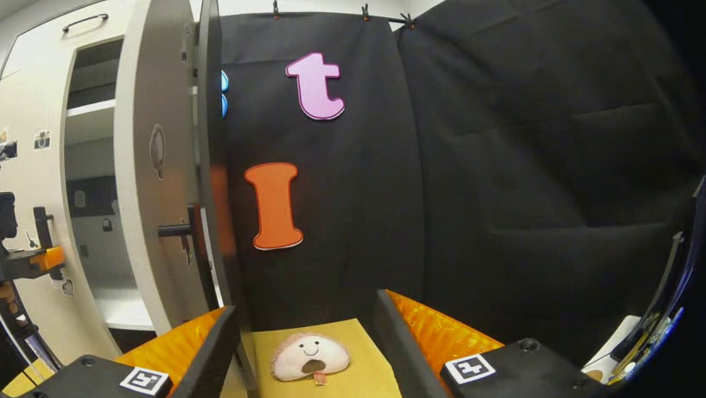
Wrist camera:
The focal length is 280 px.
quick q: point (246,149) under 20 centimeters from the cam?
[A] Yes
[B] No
[B]
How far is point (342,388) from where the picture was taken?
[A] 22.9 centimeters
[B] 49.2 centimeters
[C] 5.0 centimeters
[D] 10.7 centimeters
[A]
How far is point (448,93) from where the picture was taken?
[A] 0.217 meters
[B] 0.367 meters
[B]
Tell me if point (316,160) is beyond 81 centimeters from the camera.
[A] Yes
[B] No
[B]
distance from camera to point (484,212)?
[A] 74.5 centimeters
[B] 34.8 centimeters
[B]
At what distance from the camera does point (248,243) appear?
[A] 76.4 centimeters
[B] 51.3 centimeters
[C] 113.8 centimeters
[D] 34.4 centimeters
[D]
